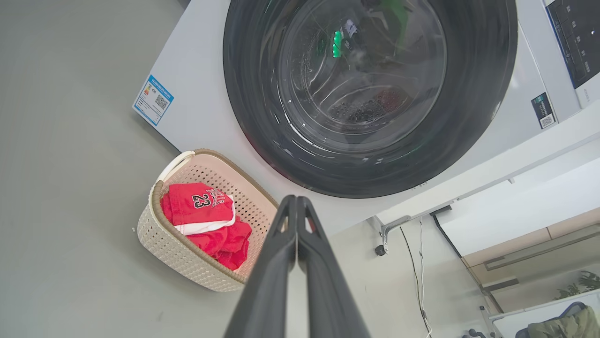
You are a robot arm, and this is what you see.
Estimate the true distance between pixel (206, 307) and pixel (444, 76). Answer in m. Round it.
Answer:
0.62 metres
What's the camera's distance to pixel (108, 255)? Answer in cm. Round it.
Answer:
37 centimetres
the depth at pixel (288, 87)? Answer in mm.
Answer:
447 millimetres
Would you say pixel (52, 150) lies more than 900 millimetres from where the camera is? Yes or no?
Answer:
No
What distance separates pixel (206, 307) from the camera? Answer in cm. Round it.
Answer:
46 centimetres
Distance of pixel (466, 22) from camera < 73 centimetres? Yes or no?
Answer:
Yes
